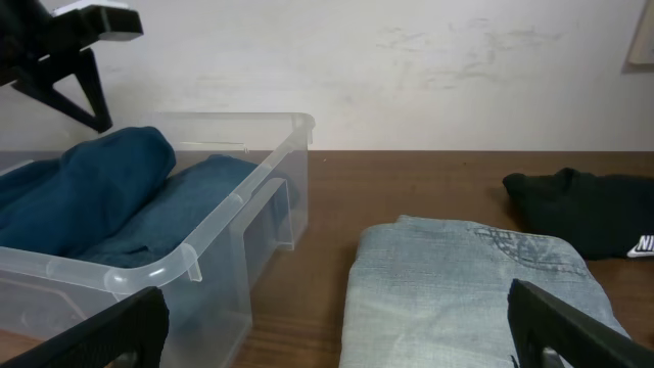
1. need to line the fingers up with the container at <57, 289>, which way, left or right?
left
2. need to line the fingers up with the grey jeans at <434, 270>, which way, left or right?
right
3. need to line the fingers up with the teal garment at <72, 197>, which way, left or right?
left
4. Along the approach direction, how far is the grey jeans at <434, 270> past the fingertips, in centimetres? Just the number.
14.6
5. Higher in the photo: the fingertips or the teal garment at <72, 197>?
the teal garment at <72, 197>
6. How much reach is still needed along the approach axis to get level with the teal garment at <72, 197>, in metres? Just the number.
0.231
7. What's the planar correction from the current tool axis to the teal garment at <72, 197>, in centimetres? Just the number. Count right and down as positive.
[-26.4, 8.5]
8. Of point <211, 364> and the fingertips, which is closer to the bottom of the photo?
point <211, 364>
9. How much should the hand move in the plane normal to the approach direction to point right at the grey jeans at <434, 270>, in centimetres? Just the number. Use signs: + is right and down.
[9.0, 10.7]
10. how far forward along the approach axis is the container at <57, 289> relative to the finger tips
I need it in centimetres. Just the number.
8.7
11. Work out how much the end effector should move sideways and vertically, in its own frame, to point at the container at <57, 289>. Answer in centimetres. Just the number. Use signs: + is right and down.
[-16.8, 7.6]
